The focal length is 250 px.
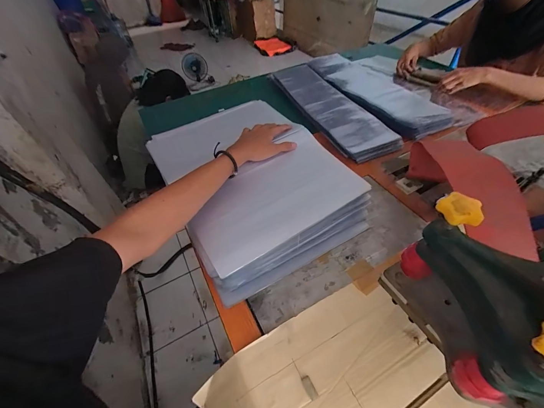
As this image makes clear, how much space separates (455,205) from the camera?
0.787 ft

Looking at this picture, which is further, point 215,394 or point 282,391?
point 215,394

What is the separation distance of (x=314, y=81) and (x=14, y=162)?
3.340 ft

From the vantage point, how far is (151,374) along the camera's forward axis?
3.413 ft

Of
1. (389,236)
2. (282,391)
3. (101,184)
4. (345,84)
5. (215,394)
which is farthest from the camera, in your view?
(101,184)

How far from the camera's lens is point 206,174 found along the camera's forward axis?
1.441 feet

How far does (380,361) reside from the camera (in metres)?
0.368

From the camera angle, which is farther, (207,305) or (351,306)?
(207,305)

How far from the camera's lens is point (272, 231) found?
44.4cm

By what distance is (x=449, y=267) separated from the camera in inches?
10.93

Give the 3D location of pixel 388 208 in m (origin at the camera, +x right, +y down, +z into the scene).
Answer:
(0.260, 0.010, 0.568)

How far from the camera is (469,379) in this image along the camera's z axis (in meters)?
0.233

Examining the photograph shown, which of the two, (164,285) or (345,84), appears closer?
(345,84)

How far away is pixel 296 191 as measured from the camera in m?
0.497

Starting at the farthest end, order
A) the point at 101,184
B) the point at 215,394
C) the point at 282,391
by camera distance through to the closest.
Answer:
the point at 101,184 → the point at 215,394 → the point at 282,391

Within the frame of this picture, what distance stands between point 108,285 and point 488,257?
0.413m

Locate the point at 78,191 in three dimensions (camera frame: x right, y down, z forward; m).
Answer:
(-0.762, -0.048, 1.001)

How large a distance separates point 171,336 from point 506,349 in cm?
124.5

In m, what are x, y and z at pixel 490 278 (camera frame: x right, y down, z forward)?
(0.200, 0.068, 0.232)

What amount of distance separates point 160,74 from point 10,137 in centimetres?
105.7

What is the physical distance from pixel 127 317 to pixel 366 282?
3.675 ft

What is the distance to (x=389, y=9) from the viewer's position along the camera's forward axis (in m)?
2.229

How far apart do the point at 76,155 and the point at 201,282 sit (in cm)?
104.0
